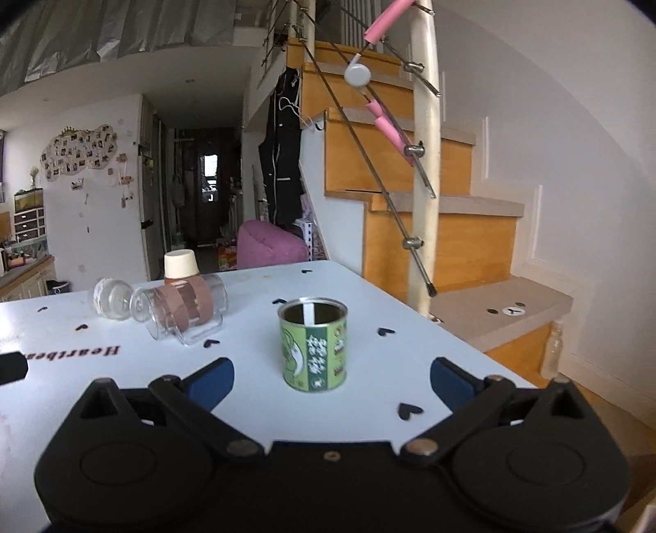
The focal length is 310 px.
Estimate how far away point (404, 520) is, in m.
0.037
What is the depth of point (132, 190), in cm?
228.0
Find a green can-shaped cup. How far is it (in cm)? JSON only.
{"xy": [313, 335], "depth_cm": 29.2}
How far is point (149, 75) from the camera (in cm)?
164.7
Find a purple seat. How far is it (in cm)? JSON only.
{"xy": [263, 245], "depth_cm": 105.7}
